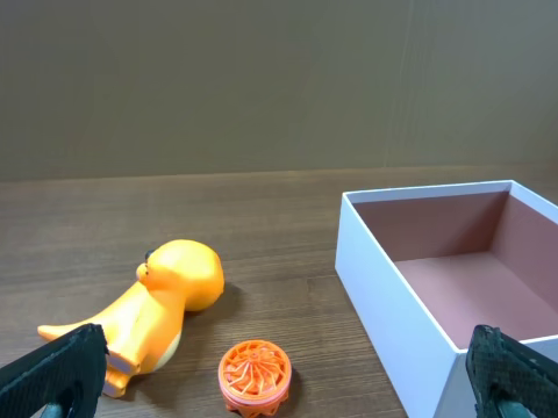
The estimated depth of the surface at x=248, y=56 from the camera is 0.548 meters.
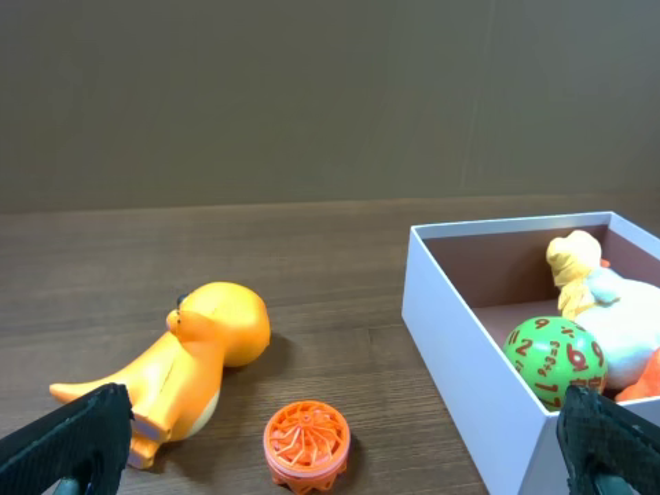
The estimated depth of the surface at x=325, y=347 from the camera is 0.370 meters.
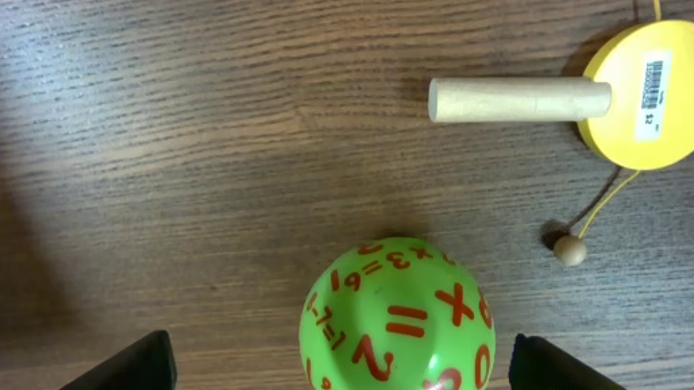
The estimated depth of the surface at x=462, y=155 from the camera is 0.165 meters.
